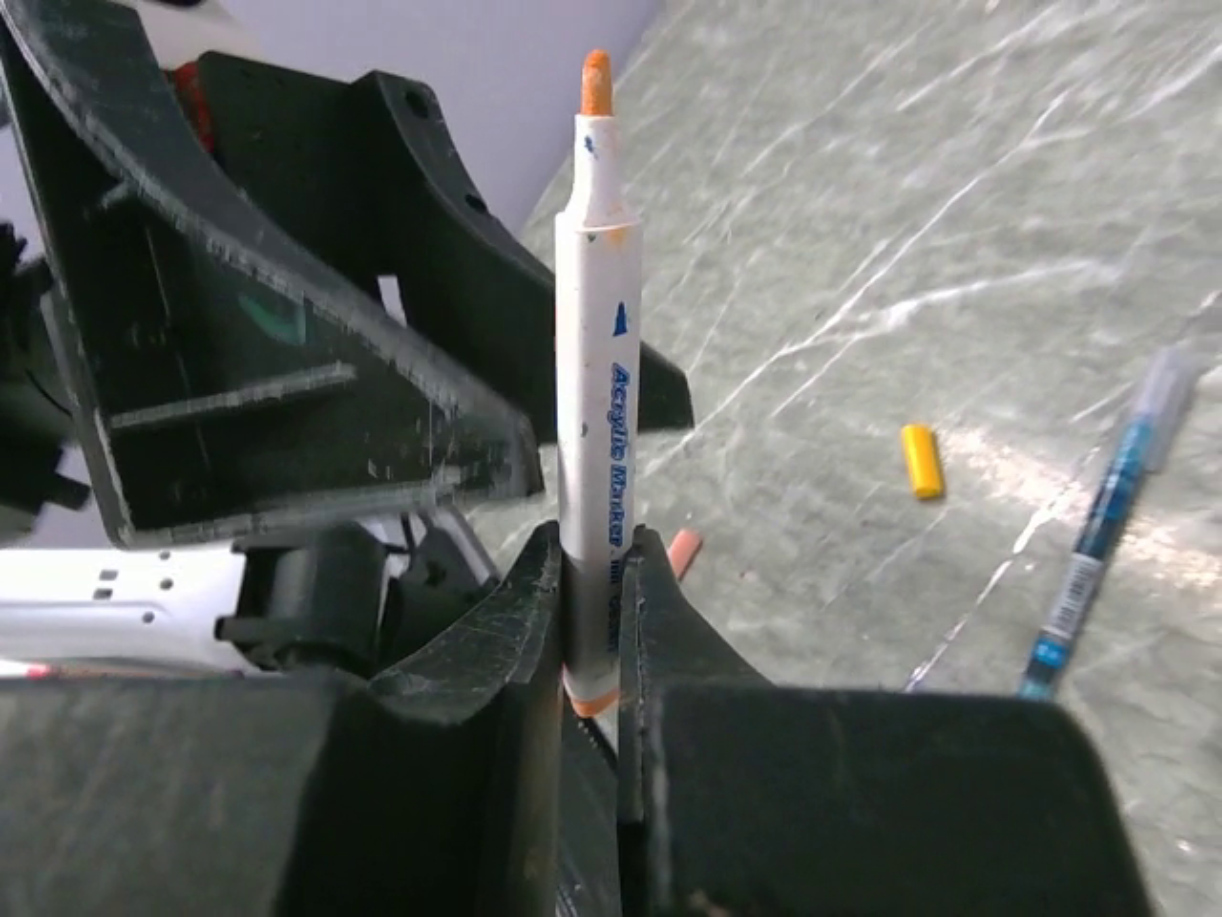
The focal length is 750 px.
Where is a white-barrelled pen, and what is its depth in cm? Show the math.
Location: (594, 365)
Edges: (556, 383), (638, 383)
Apparent size = 638 − 556 = 82 px
Physical size ≈ 1.2 cm
Distance = focal length × physical size / apparent size = 750 × 1.2 / 82 = 11.0 cm
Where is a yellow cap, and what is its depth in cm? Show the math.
Location: (921, 461)
Edges: (915, 422), (930, 499)
Apparent size = √((930 − 915)² + (499 − 422)²) = 78 px
Physical size ≈ 3.4 cm
Distance = focal length × physical size / apparent size = 750 × 3.4 / 78 = 32.7 cm
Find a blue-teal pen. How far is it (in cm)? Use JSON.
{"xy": [1098, 537], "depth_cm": 26.3}
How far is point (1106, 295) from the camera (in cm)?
29.8
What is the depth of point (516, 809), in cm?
5.6
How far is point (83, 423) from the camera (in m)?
0.13
